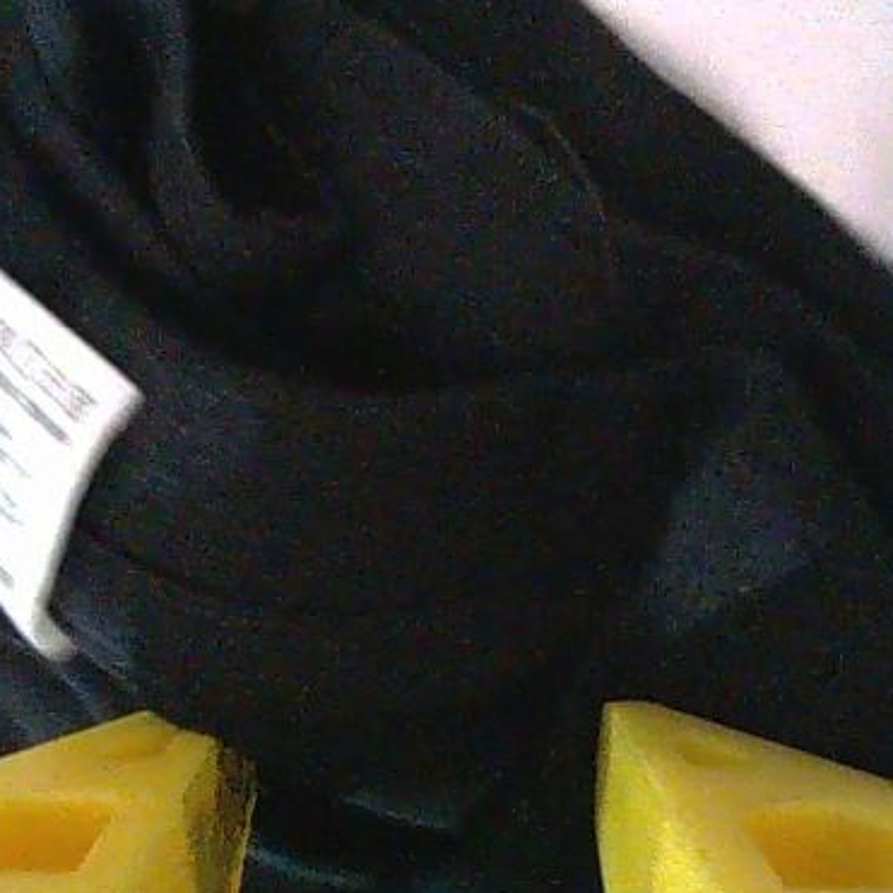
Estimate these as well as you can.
Sideways move to line up with the white label at pixel column 3, row 444, please. Give it in centimetres.
Answer:
The side offset from the fingertips to the white label at pixel column 3, row 444 works out to 3.9 cm left.
Project the fingertip-to-white label at pixel column 3, row 444 vector onto the approach axis: how long is it in centimetres?
Answer:
Moving straight along its axis, the tool tip reaches the level of the white label at pixel column 3, row 444 after 0.6 cm.
